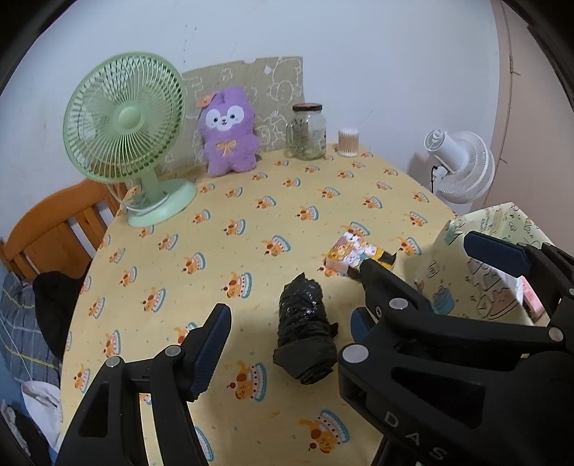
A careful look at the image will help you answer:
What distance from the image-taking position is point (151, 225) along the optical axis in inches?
14.59

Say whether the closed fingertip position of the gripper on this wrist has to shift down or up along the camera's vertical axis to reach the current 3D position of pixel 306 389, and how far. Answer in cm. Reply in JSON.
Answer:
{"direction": "down", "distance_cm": 8.8}

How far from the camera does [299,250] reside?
0.292 metres

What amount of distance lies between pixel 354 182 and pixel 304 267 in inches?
9.64

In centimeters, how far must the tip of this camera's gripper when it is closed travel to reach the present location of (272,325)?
9.8

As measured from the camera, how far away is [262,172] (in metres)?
0.480

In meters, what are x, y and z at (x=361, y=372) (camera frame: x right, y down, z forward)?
(0.020, 0.034, 0.053)

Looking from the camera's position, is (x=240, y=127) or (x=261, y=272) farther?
(x=240, y=127)

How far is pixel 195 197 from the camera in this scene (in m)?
0.429

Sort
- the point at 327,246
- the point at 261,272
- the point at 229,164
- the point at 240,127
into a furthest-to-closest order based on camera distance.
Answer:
1. the point at 229,164
2. the point at 240,127
3. the point at 327,246
4. the point at 261,272

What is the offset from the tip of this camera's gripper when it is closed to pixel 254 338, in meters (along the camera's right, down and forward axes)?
(-0.035, 0.053, 0.076)

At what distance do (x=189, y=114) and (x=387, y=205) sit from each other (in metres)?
0.522

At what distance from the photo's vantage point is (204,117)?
16.85 inches

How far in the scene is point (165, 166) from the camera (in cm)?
52.4

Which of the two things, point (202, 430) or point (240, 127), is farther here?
point (240, 127)

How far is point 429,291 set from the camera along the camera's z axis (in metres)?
0.202

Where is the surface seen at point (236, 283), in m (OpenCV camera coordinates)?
(-0.063, 0.040, 0.259)

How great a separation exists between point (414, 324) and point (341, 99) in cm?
67.4

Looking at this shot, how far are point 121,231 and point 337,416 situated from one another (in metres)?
0.492

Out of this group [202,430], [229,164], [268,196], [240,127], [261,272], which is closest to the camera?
[202,430]

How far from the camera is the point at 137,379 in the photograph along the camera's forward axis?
6.1cm

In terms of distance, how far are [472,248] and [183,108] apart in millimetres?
435

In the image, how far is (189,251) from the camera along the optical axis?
308 millimetres

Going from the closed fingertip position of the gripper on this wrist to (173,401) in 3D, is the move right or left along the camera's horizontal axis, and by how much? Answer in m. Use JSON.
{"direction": "left", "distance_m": 0.036}

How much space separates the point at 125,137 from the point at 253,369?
34.7 cm

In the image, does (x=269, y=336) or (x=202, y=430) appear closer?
(x=202, y=430)

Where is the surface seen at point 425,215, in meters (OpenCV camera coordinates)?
(0.238, -0.062, 0.332)
